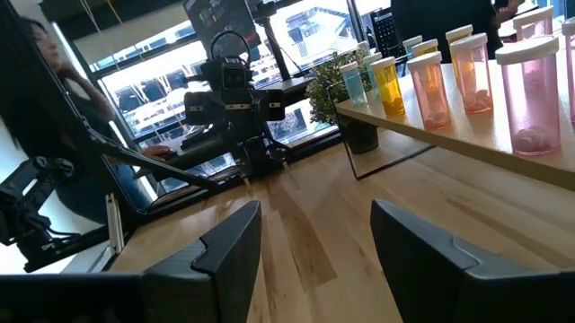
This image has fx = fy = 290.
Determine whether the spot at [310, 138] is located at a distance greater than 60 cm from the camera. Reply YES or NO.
YES.
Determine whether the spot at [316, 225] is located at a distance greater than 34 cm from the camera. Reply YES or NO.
YES.
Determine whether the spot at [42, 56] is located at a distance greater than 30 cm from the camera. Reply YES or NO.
YES.
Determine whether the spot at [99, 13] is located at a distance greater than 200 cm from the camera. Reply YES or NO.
YES.
